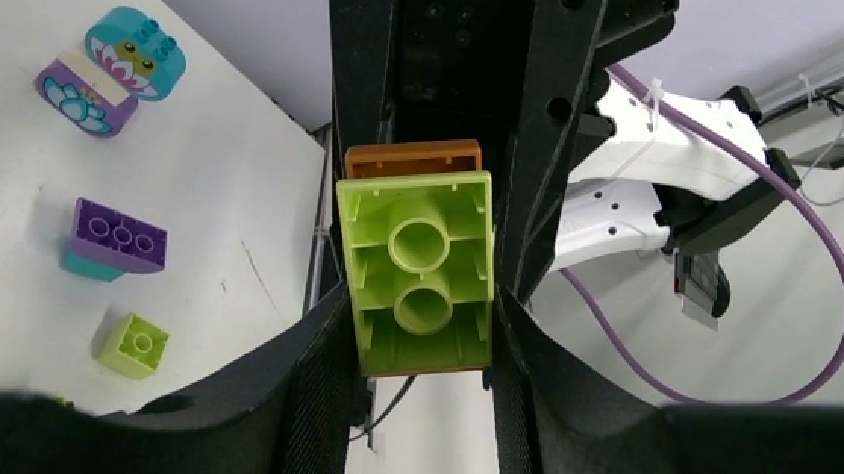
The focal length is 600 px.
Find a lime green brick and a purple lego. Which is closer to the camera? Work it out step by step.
Lime green brick: pixel (415, 230), depth ≈ 12.9 cm
Purple lego: pixel (109, 238), depth ≈ 38.3 cm
Depths: 12.9 < 38.3
Closer: lime green brick
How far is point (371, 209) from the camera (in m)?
0.13
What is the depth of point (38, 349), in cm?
35.5
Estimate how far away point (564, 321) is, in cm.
128.9
